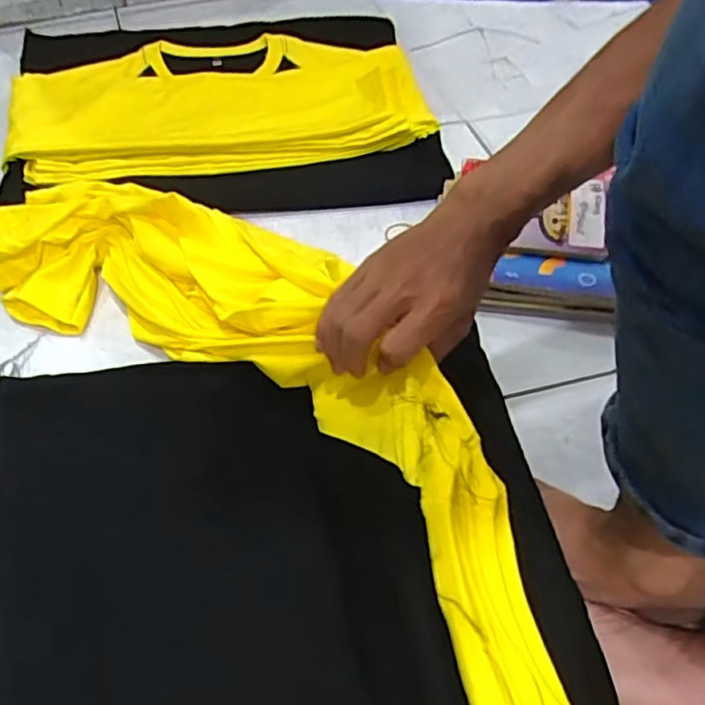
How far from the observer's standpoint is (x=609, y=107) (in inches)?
17.09

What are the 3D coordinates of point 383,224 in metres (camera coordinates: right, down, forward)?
(0.028, -0.141, 0.707)

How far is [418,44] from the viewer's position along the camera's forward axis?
0.955 metres

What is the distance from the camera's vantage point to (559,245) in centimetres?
62.6

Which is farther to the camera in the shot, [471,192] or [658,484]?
[471,192]

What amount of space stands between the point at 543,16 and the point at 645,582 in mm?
876

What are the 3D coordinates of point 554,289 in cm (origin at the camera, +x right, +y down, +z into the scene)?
(18.7, -5.7, 62.8)

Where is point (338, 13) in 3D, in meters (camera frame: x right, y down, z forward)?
(-0.032, -0.514, 0.978)

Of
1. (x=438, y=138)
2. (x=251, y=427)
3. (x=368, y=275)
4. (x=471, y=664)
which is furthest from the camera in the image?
(x=438, y=138)

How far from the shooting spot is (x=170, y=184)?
71.4 centimetres

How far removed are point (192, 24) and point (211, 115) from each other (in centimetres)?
31.0

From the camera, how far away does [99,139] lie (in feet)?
2.320

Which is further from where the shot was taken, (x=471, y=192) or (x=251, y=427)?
(x=251, y=427)

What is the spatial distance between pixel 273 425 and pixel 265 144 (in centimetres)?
38.7

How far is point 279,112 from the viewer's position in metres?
0.763

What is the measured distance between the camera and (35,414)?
0.473m

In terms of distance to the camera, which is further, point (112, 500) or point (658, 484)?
point (112, 500)

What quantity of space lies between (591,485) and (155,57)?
2.499 ft

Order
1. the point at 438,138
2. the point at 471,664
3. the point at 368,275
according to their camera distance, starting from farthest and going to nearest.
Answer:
the point at 438,138
the point at 368,275
the point at 471,664

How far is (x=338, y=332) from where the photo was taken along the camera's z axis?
41.8 centimetres

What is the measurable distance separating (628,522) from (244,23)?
87.9 cm

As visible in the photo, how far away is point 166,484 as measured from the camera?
47.3cm

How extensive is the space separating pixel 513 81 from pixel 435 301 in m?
0.634
